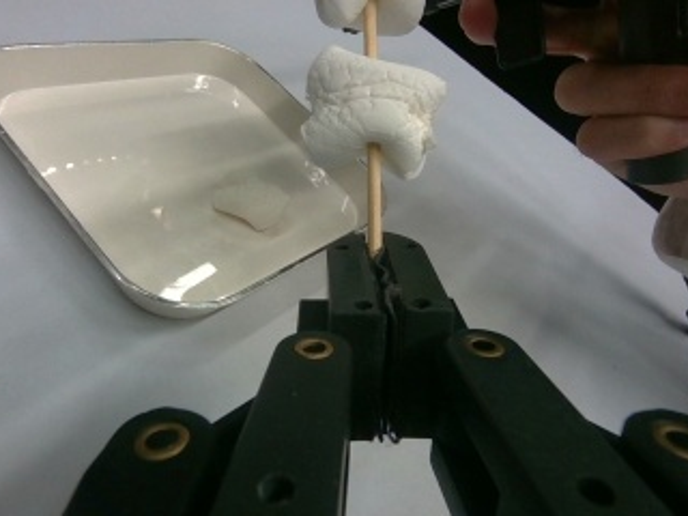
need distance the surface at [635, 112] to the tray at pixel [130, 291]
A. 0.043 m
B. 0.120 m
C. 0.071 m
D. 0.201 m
D
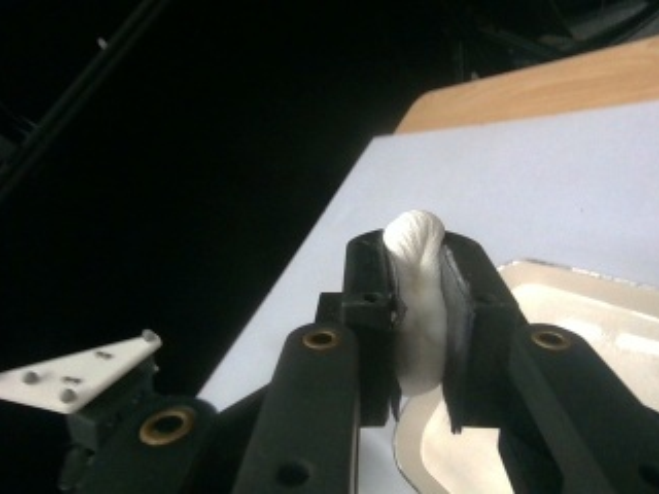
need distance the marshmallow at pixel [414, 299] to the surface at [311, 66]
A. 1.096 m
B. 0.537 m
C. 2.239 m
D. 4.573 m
A
